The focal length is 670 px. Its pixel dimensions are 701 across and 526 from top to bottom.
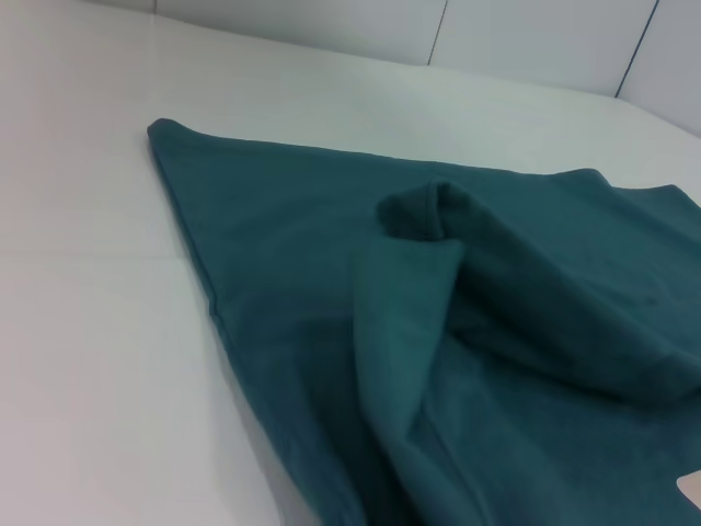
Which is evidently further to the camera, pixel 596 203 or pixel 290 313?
pixel 596 203

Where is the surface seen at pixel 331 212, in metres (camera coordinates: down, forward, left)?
(-0.038, 0.458, 0.008)

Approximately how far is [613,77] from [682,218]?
2.012 feet

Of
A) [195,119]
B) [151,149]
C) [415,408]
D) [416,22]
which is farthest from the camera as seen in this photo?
[416,22]

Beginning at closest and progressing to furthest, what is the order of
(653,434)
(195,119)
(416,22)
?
(653,434) < (195,119) < (416,22)

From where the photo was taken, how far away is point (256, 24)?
891 mm

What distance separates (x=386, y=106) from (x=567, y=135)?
0.253 metres

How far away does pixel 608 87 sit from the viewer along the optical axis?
1.163 m

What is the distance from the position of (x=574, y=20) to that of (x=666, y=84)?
19.0cm

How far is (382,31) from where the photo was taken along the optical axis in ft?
3.136

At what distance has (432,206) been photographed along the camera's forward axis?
13.37 inches

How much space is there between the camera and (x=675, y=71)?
3.560 ft

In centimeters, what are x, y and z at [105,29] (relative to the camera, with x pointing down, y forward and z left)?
(-26.0, 73.5, 25.9)

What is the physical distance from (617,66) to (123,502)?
1.151 metres

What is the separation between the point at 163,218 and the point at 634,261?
1.134ft

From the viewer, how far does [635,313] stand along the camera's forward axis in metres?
0.435

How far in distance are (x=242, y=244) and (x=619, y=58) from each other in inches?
38.63

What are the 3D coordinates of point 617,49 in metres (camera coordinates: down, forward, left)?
(-0.365, 1.128, -0.458)

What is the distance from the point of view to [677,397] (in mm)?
336

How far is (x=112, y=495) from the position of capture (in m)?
0.221

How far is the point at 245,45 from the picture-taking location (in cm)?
83.4

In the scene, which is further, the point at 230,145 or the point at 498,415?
the point at 230,145

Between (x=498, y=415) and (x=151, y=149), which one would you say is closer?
(x=498, y=415)
